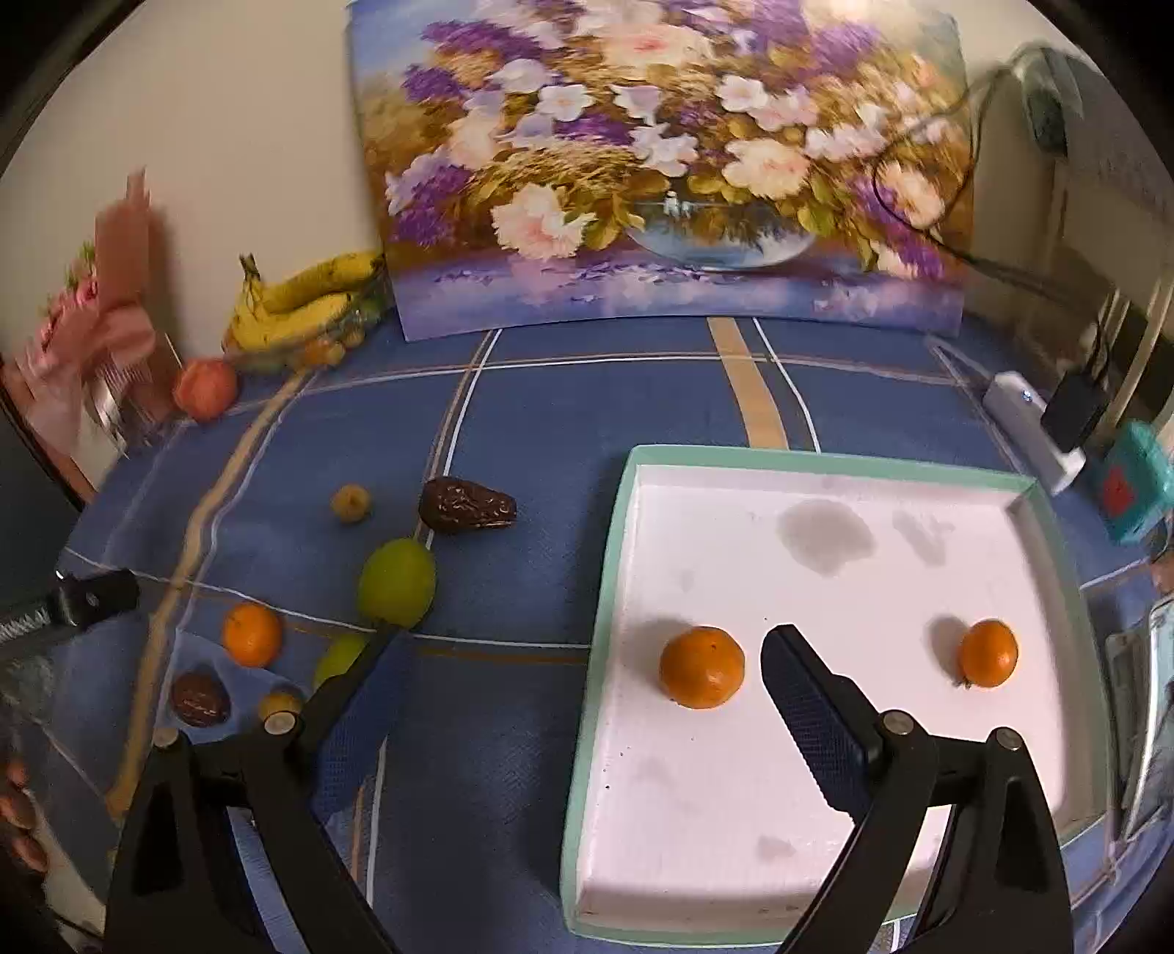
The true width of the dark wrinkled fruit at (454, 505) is 3cm.
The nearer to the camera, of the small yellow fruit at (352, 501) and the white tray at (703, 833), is the white tray.
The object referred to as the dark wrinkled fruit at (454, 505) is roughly 6cm long.
